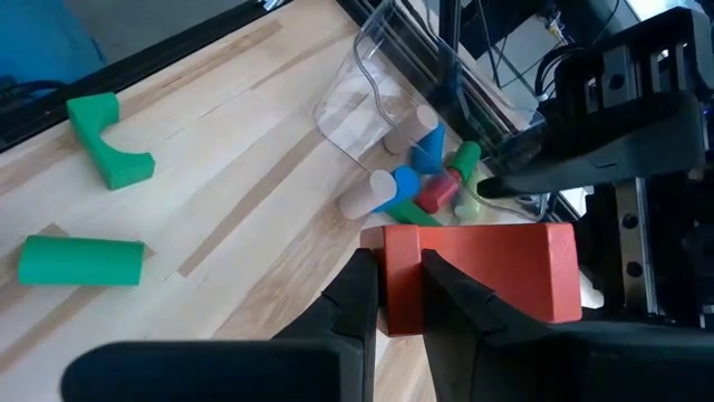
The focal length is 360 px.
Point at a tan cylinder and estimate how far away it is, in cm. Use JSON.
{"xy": [373, 191], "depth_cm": 32.2}
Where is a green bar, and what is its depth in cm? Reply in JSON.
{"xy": [60, 260], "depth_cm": 21.3}
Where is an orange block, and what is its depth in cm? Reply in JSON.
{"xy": [519, 257], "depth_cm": 10.9}
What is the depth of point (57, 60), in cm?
26.7
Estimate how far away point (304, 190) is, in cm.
35.1
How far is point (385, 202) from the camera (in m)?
0.36
